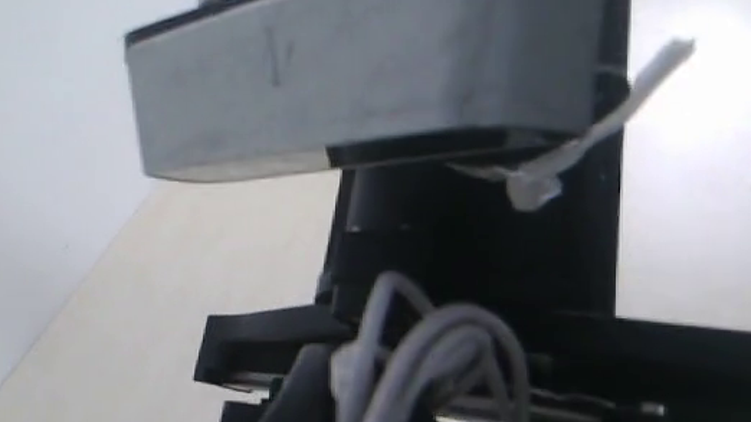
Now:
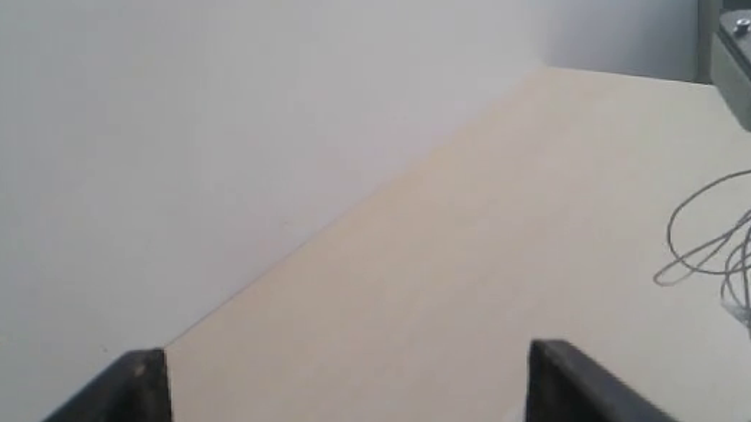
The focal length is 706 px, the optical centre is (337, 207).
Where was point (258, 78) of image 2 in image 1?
out of view
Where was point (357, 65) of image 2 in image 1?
[91, 53]
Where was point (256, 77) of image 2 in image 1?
out of view
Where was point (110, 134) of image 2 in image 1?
out of view
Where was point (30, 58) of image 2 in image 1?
out of view
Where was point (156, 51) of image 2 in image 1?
out of view
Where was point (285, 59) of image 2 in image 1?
out of view
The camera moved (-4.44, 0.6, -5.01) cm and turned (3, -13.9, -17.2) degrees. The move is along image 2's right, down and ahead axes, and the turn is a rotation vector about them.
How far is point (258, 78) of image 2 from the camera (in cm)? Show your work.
In image 1: out of view, so can't triangulate
Estimated depth ≈ 77.0 cm
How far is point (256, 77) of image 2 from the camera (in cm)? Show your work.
In image 1: out of view, so can't triangulate
Estimated depth ≈ 76.8 cm
